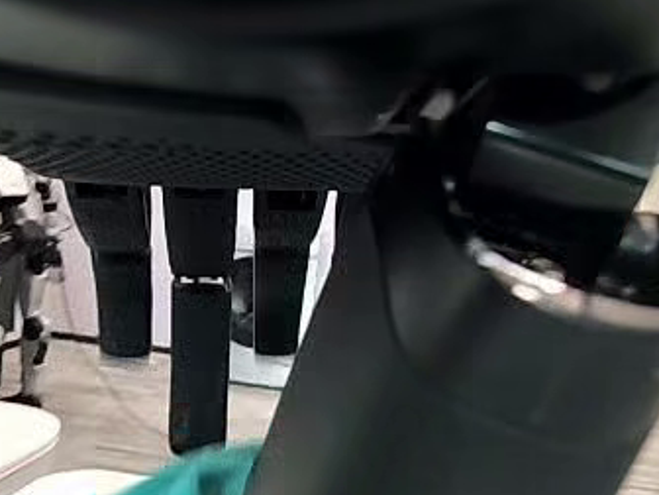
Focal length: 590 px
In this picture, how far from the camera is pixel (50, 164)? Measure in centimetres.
The z-distance from the camera to pixel (50, 164) is 7.5 centimetres.
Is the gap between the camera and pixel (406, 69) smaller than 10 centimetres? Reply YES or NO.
YES.
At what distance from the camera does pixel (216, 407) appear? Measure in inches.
Along the camera's viewing axis, pixel (216, 407) is 5.3 inches out.
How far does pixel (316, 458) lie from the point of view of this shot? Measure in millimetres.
The estimated depth of pixel (316, 458) from the camera is 59 millimetres.
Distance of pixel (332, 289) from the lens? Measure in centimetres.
Pixel (332, 289) lies at roughly 6.0 centimetres from the camera.
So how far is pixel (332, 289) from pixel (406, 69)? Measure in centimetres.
A straight line from pixel (332, 289) to pixel (406, 69) would be 2.1 centimetres long.
